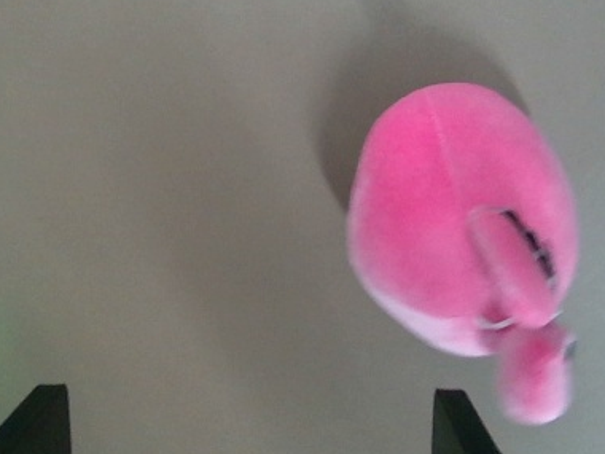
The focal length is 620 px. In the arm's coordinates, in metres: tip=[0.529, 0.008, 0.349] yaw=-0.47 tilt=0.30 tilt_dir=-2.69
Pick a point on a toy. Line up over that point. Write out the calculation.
Toy: pixel (465, 228)
Spot straight below the gripper: (352, 142)
Gap right in the image ≈ 0.072 m
Gap up in the image ≈ -0.015 m
Image right, in the arm's axes = (cos(yaw), sin(yaw)) = (cos(-0.47), sin(-0.47)) = (0.892, -0.453)
Image up, in the arm's axes = (-sin(yaw), cos(yaw)) = (0.453, 0.892)
Move = gap right × image right + gap up × image up = 0.072 × (0.892, -0.453) + (-0.015) × (0.453, 0.892) = (0.057, -0.046) m
Goal = tip + move = (0.529, 0.008) + (0.057, -0.046) = (0.586, -0.038) m
Distance to move = √(0.057² + (-0.046)²) = 0.073 m
Lined up before the move (within 0.02 m)? 0.073 ≥ 0.02, so no
